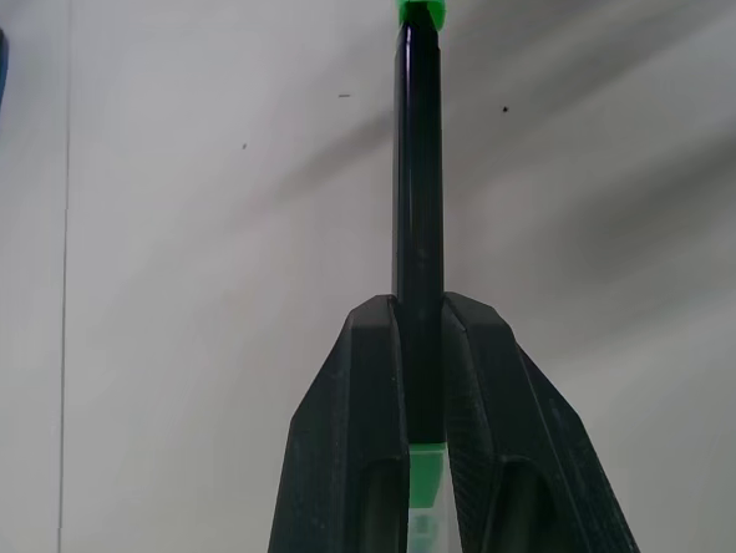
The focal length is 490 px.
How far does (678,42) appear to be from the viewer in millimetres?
137

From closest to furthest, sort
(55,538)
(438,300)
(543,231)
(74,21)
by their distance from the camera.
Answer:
(438,300) → (543,231) → (55,538) → (74,21)

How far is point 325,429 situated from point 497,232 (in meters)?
0.10

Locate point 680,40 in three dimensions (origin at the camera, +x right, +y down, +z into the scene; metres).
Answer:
(0.089, -0.067, 0.137)

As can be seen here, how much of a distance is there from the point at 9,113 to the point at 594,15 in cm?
42.7

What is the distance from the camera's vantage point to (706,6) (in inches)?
5.37

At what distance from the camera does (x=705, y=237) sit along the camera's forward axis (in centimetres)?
11.9

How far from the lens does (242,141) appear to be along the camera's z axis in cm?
22.0

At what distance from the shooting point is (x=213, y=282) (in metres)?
0.20

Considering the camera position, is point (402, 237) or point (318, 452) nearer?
point (318, 452)

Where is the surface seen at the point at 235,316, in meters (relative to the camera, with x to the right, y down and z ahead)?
(-0.050, 0.016, 0.188)

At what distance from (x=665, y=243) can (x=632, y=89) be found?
49 millimetres

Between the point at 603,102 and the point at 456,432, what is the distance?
0.11 m

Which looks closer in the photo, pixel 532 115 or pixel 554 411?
pixel 554 411

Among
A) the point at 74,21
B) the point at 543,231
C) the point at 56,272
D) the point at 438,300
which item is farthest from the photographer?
the point at 74,21

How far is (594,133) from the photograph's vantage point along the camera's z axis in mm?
141

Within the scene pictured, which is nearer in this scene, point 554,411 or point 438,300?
point 554,411

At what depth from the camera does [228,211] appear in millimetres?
210

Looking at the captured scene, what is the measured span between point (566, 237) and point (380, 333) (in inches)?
3.17

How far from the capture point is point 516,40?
163mm

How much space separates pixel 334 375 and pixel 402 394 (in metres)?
0.01

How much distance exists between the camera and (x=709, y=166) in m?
0.12

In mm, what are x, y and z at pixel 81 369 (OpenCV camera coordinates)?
(-134, 44, 228)
